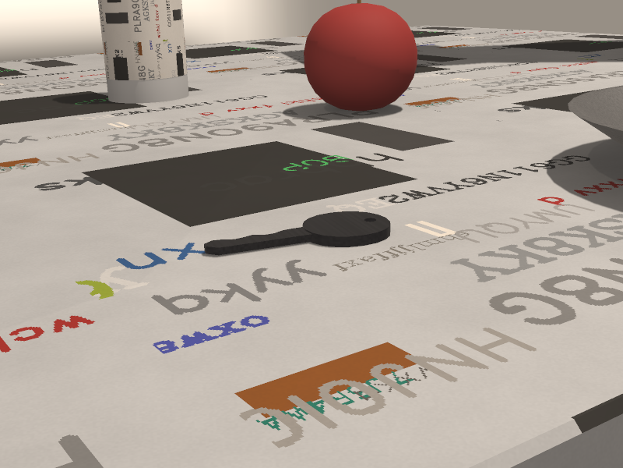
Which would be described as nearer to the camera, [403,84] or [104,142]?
[104,142]

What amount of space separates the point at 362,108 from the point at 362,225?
23.1 cm

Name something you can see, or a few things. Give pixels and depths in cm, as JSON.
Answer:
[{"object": "key", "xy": [314, 232], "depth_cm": 25.8}]

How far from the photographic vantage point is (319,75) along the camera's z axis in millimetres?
473

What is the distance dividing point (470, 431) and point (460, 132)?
0.288 meters

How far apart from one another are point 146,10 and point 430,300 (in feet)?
1.282

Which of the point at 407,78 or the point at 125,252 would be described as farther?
the point at 407,78

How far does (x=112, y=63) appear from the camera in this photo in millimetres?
557

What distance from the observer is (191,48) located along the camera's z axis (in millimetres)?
953

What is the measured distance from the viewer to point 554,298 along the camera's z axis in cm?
21.0

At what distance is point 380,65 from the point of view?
1.514 ft

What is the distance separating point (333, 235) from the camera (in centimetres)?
25.5

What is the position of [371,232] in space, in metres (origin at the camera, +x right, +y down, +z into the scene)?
(0.018, -0.001, 0.257)

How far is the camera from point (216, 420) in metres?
0.159

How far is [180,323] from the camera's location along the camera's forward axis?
0.667 feet

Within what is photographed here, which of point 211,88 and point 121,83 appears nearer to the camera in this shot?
point 121,83

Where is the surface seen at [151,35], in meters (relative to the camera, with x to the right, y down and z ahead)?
(-0.103, -0.128, 0.547)

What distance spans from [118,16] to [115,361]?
1.325 ft
